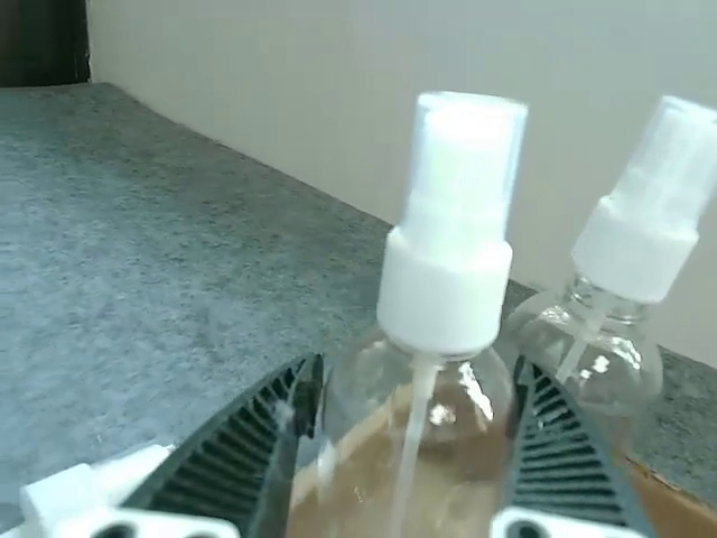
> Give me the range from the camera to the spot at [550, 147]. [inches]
11.9 inches
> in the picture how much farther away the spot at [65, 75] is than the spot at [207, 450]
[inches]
17.2 inches
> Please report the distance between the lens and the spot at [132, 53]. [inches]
19.5 inches
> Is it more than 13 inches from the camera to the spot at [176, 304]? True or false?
False
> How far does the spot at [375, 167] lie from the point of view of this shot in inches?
14.9 inches
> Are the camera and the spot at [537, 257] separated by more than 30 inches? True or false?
False
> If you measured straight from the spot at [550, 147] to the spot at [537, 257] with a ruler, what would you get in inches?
2.7 inches
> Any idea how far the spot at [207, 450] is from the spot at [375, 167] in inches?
12.2 inches
